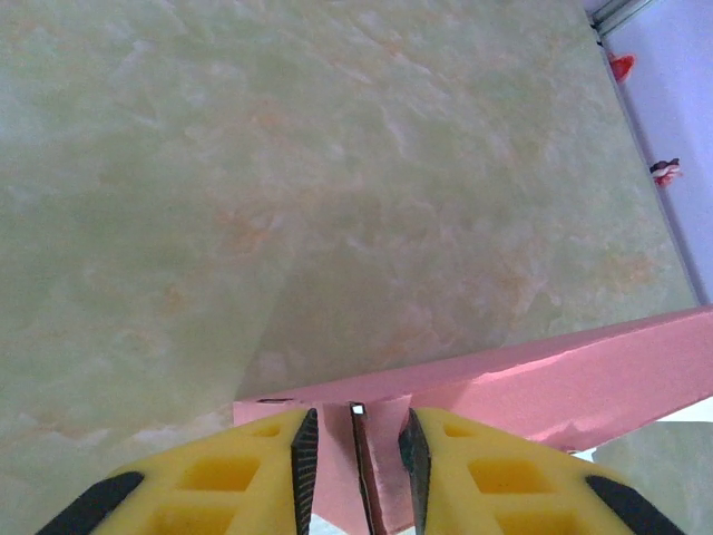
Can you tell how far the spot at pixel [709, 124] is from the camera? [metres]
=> Seen from the camera, the spot at pixel [709, 124] lies at a depth of 0.565 m.
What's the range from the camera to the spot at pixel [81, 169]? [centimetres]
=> The range from the camera to the spot at pixel [81, 169] is 19.5 cm.
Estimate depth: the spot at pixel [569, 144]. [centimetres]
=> The camera is separated from the spot at pixel [569, 144] by 45.0 cm.
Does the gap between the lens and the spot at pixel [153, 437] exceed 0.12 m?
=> Yes
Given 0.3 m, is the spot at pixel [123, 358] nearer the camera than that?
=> Yes
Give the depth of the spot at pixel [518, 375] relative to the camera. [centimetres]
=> In this image, the depth of the spot at pixel [518, 375] is roughly 13.1 cm.
